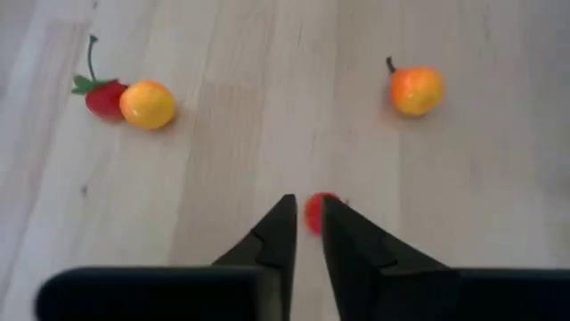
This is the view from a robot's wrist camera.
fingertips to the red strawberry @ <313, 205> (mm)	73
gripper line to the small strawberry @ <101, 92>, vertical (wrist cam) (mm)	up 31
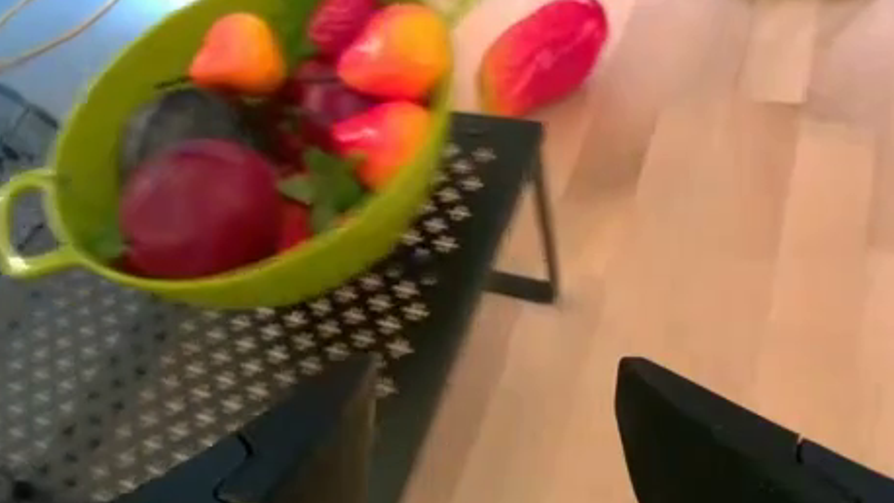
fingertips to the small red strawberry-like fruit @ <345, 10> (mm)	179
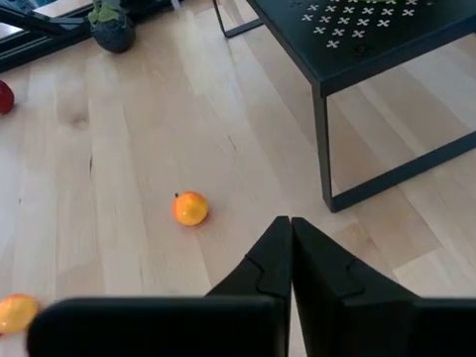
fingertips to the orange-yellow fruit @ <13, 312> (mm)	290
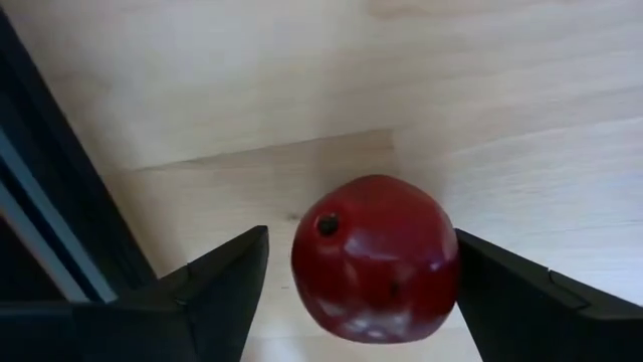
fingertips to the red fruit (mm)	30
